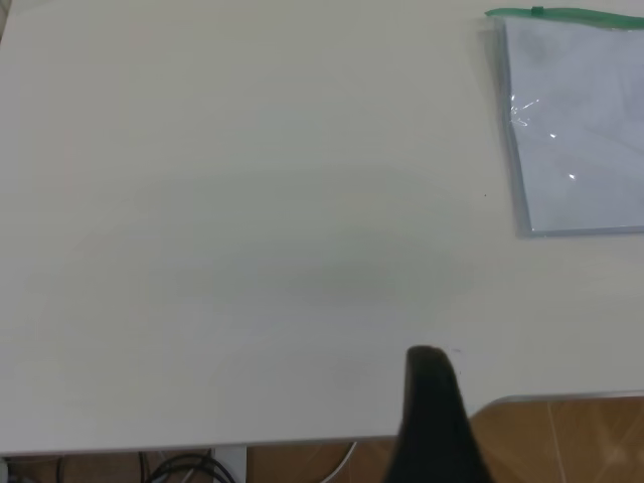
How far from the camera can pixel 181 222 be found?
51.4cm

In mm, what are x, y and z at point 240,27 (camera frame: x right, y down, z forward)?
(-86, -218, 609)

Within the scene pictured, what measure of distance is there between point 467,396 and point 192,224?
257 millimetres

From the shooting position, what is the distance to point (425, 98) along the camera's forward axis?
0.57 m

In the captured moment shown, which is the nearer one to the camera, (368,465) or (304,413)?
(304,413)

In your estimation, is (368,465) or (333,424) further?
(368,465)

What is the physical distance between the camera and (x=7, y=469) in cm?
116.2

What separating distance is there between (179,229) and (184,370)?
120 mm

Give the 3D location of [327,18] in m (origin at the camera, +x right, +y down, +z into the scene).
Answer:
(-0.001, -0.228, 0.614)

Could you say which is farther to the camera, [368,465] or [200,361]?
[368,465]

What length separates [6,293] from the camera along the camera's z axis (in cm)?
48.7

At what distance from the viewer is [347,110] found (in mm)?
565

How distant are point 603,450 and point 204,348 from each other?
953 millimetres

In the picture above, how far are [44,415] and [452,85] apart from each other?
17.28 inches

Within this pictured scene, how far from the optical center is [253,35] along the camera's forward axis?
60.4 cm

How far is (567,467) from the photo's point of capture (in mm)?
1133

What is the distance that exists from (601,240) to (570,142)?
0.320ft

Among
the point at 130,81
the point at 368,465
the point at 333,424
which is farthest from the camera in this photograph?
the point at 368,465

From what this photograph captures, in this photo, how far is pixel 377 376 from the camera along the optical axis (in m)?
0.46

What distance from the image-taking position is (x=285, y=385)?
17.88 inches

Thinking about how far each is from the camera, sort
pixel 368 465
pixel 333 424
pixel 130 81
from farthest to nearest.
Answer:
pixel 368 465 → pixel 130 81 → pixel 333 424

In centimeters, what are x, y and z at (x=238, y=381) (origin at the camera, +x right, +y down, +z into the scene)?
(-6.6, 9.8, 45.6)

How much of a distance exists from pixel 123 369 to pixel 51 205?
161 mm
